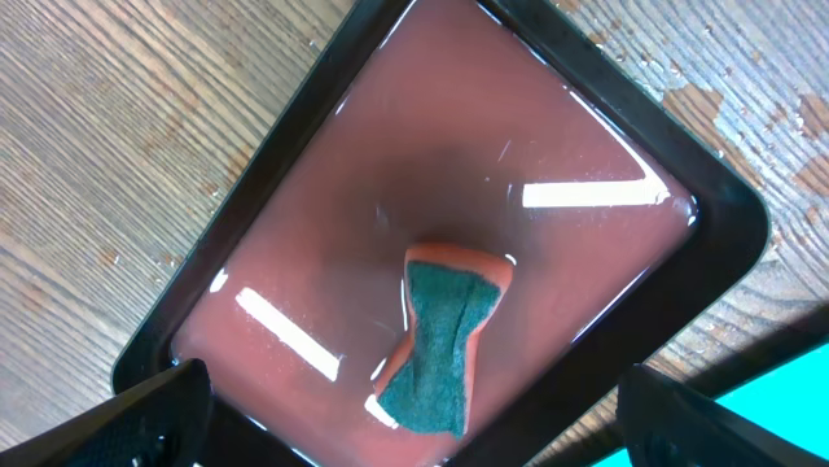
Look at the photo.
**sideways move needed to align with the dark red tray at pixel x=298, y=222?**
left: 6.0 centimeters

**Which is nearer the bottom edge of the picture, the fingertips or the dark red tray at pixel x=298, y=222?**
the fingertips

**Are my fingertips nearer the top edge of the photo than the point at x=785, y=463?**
yes

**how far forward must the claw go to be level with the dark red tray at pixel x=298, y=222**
approximately 12.7 centimeters

